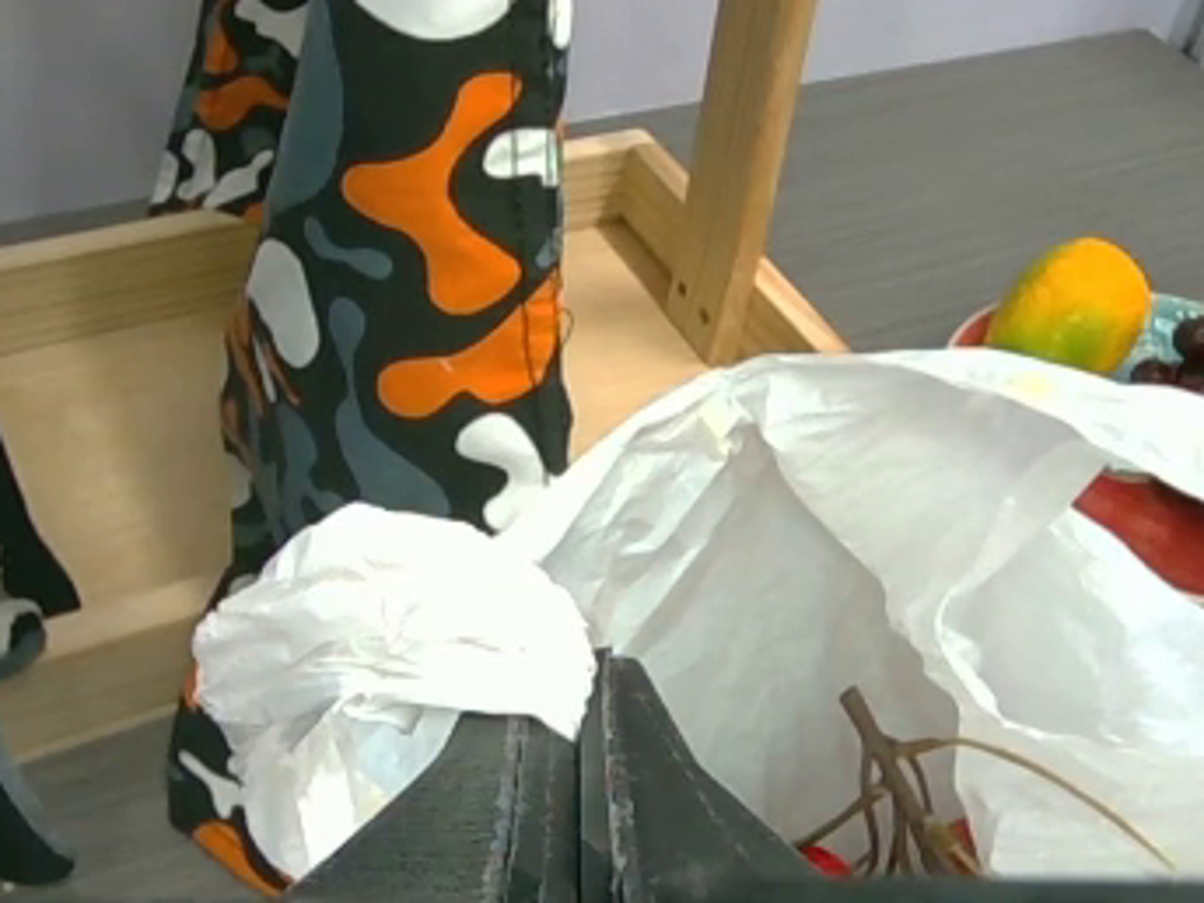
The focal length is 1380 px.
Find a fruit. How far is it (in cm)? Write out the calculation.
Pixel: (1076, 309)
Opposite edges: (1018, 285), (1146, 319)
Size in pixels = sqrt((1146 - 1018)^2 + (319 - 285)^2) = 132 px
True size ≈ 6.1 cm
Distance from the camera = focal length * true size / size in pixels = 1380 * 6.1 / 132 = 63.8 cm
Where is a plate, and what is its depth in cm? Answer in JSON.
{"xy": [1184, 544], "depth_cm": 59.5}
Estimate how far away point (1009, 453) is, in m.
0.325
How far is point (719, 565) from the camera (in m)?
0.380
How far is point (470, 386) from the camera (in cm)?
29.8
